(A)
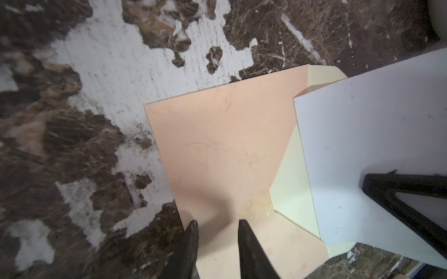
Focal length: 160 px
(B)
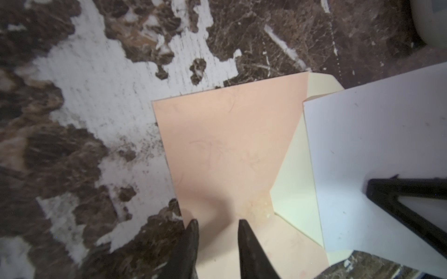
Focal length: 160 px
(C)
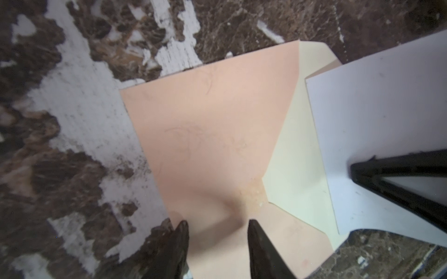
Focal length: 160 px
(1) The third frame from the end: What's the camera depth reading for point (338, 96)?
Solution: 11 cm from the camera.
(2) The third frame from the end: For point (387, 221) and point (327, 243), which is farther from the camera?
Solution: Point (327, 243), I'd say.
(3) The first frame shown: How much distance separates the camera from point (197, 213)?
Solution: Point (197, 213) sits about 10 cm away.
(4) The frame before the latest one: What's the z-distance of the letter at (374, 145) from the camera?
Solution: Estimated at 11 cm.
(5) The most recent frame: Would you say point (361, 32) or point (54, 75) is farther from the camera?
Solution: Point (361, 32) is further.
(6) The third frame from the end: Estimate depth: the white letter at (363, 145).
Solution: The white letter at (363, 145) sits about 11 cm away.
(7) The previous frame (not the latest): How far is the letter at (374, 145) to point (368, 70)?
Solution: ~7 cm
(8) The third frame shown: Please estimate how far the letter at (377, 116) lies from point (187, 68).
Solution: Around 12 cm, point to point.
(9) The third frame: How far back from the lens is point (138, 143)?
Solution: 9 cm from the camera.
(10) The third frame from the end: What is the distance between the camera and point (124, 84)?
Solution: Around 8 cm.
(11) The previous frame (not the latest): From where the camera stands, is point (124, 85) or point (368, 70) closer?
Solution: It looks like point (124, 85) is nearer.
